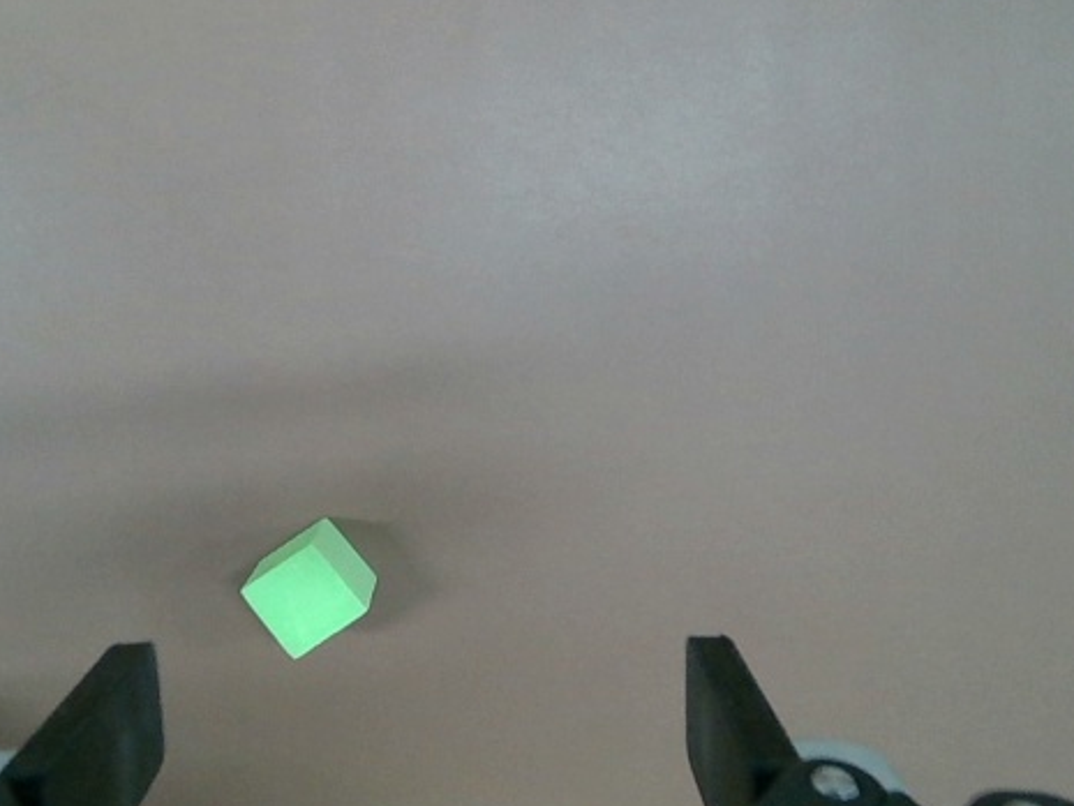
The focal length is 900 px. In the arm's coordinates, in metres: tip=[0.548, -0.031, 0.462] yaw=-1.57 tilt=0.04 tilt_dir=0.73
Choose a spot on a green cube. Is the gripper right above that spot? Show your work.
Green cube: pixel (312, 585)
Spot straight below the gripper: (483, 353)
Offset right in the picture ~ -0.112 m
Offset up in the picture ~ -0.143 m
Picture right, in the arm's axes = (cos(yaw), sin(yaw)) = (cos(-1.57), sin(-1.57)) = (0.001, -1.000)
Picture up, in the arm's axes = (-sin(yaw), cos(yaw)) = (1.000, 0.001)
Move = offset right * picture right + offset up * picture up = -0.112 * (0.001, -1.000) + (-0.143) * (1.000, 0.001) = (-0.143, 0.112) m
Target = tip + move = (0.548, -0.031) + (-0.143, 0.112) = (0.405, 0.081) m
Distance to move = sqrt((-0.143)**2 + 0.112**2) = 0.182 m
Lined up (within 0.02 m)? 0.182 >= 0.02, so no
